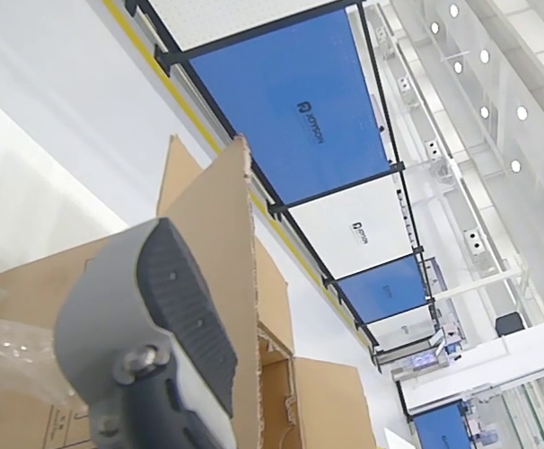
Operator: how far away is the spot at pixel (370, 165) from the camera in this shot
Robot: 11.2 feet
Operator: Judging from the image, how far is the spot at pixel (204, 138) from the spot at pixel (370, 165)?
Robot: 4.3 feet
Operator: Range to the spot at pixel (204, 138)?
Robot: 9.3 feet
